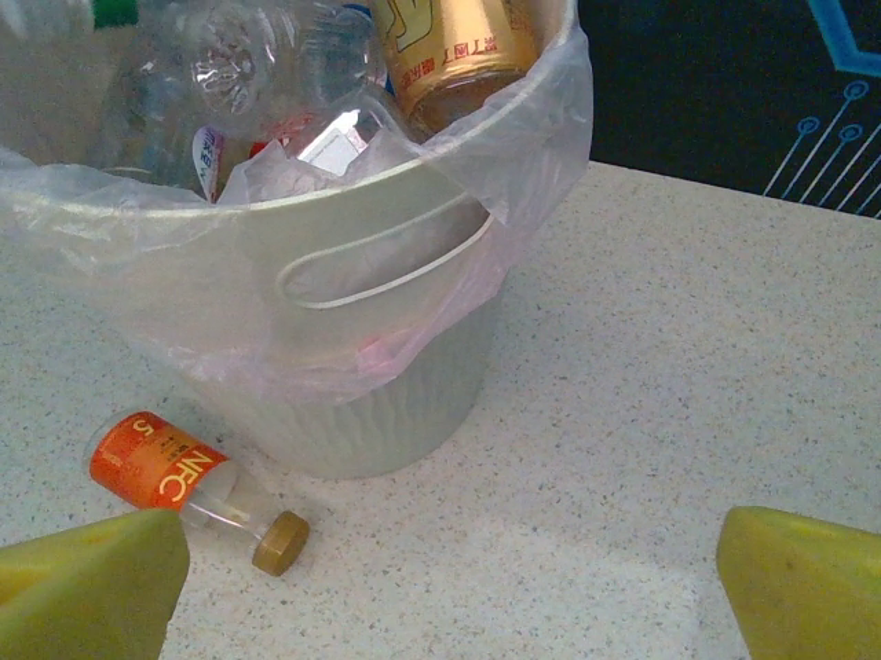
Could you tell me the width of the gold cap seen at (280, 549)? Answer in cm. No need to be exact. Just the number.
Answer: 4
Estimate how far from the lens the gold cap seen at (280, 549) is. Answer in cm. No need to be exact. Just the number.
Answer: 34
